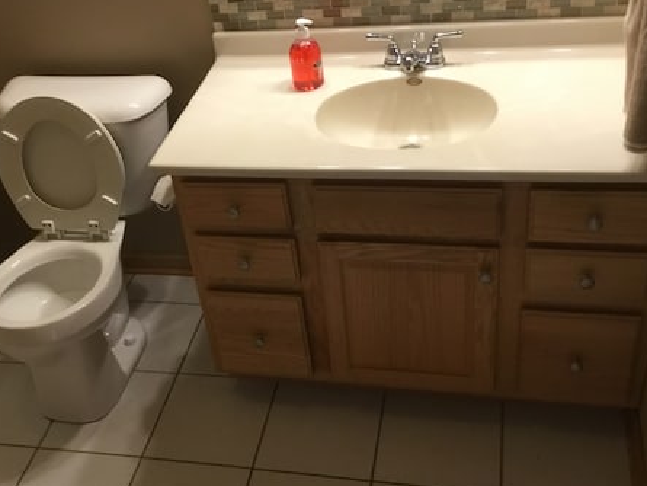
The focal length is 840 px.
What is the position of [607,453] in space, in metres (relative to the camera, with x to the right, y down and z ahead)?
(0.63, 0.47, 1.91)

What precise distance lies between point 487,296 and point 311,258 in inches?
14.5

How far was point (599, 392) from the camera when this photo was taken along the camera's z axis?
1.83 m

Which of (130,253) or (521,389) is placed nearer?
(521,389)

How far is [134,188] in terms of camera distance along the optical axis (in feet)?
6.91

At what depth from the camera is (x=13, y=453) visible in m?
2.06

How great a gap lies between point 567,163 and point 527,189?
9 cm

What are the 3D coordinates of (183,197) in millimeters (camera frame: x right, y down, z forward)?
(-290, -95, 1729)

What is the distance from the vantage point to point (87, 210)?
2100 millimetres

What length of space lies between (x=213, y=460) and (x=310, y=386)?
12.4 inches

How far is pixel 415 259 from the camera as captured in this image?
5.60 feet

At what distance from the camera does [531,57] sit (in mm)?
1881

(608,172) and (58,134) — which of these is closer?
(608,172)

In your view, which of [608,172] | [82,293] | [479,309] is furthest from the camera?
[82,293]

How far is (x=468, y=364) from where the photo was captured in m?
1.86

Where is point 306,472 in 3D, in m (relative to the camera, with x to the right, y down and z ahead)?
(-0.04, 0.53, 1.94)

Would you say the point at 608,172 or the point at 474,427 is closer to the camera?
the point at 608,172

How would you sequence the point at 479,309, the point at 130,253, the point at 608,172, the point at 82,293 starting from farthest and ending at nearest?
the point at 130,253, the point at 82,293, the point at 479,309, the point at 608,172

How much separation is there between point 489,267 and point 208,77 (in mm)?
794

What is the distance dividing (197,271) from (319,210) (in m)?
0.35

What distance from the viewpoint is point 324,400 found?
211cm

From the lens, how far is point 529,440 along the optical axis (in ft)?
6.43

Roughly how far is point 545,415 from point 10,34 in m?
1.65
